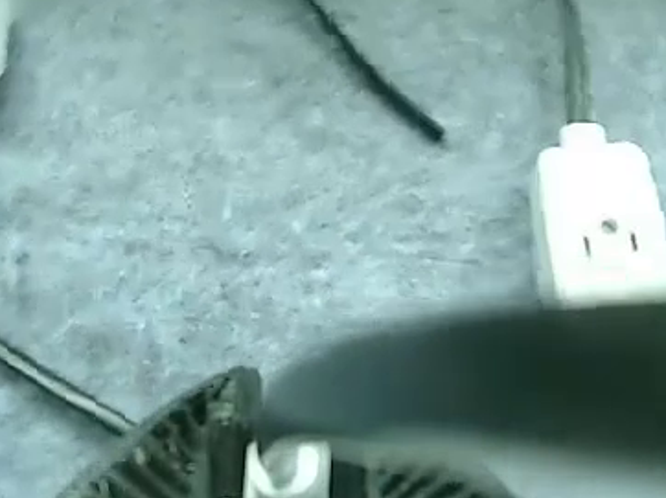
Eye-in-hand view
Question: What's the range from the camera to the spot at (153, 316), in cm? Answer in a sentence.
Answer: Seen from the camera, the spot at (153, 316) lies at a depth of 21.9 cm.

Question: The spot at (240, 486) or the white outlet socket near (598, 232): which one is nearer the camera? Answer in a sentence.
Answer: Comparing the spot at (240, 486) and the white outlet socket near (598, 232), the smaller distance from the camera belongs to the spot at (240, 486).

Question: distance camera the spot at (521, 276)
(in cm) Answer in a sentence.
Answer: The estimated depth of the spot at (521, 276) from the camera is 22.4 cm.

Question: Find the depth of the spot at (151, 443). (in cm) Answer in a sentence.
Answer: Relative to the camera, the spot at (151, 443) sits at a depth of 10.7 cm.

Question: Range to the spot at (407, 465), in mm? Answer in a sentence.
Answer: From the lens, the spot at (407, 465) is about 106 mm away.

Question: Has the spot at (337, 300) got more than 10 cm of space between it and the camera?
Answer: Yes

